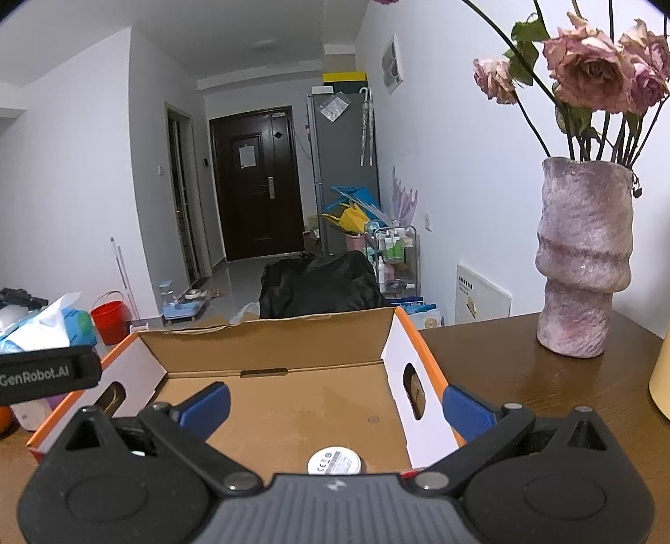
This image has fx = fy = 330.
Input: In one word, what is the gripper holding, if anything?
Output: Nothing
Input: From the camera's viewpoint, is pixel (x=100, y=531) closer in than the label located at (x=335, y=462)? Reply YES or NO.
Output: YES
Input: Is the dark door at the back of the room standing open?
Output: No, it's closed.
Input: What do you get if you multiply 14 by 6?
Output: Multiplying 14 by 6 gives 84.
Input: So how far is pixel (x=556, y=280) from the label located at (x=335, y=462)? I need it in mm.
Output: Straight line: 318mm.
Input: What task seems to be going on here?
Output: The gripper seems to be reaching toward an open cardboard box with a small round white-topped item in it, perhaps to pick it up or pack things.
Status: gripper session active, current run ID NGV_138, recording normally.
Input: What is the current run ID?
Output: NGV_138
